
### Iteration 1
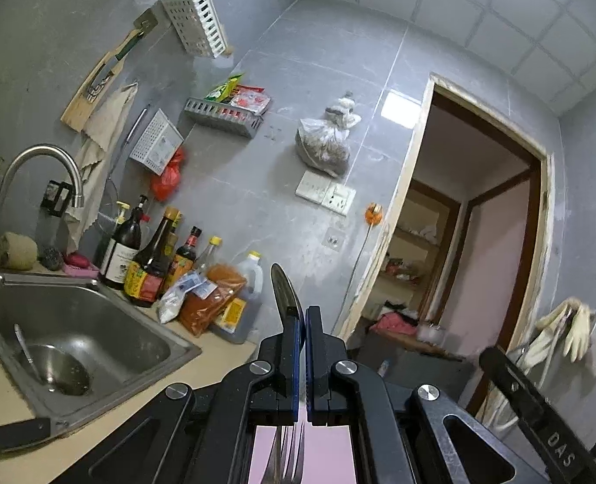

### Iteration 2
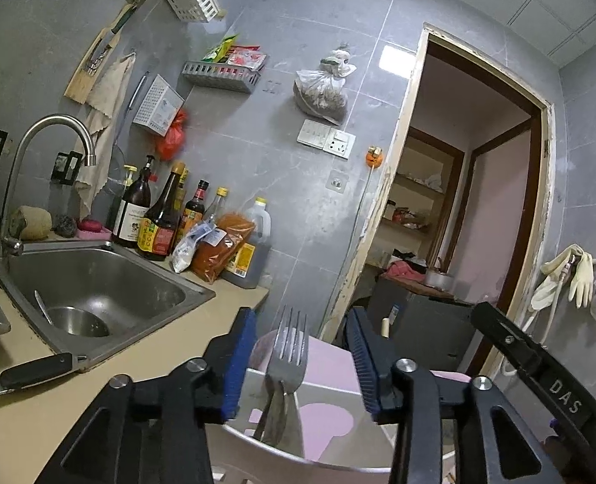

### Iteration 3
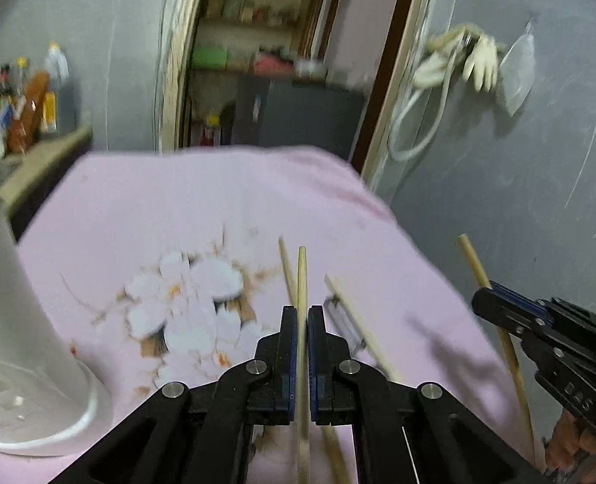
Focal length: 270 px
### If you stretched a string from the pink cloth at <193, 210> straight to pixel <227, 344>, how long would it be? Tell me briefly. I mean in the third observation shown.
About 0.173 m.

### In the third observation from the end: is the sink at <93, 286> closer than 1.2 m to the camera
yes

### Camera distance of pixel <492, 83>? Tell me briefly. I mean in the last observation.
Close to 0.501 m.

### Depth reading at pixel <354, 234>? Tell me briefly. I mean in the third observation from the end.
0.798 m or so.

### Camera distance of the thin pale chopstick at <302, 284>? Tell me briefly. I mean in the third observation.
0.143 m from the camera.

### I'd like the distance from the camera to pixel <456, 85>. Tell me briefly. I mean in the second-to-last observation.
Looks like 1.411 m.

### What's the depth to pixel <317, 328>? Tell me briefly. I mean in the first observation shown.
Roughly 0.105 m.

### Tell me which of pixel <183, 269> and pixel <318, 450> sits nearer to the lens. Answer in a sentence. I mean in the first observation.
The closer one is pixel <318, 450>.

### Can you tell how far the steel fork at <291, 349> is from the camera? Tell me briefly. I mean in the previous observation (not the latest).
Somewhere near 0.162 m.

